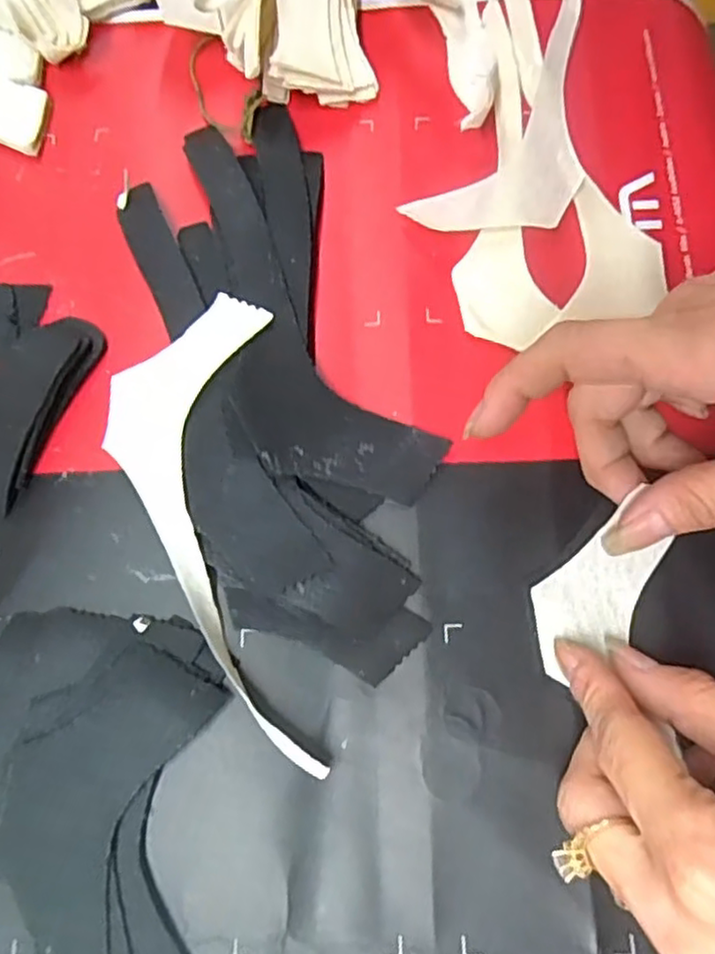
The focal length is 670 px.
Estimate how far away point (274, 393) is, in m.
0.248
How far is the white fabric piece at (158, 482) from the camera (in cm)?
23.9
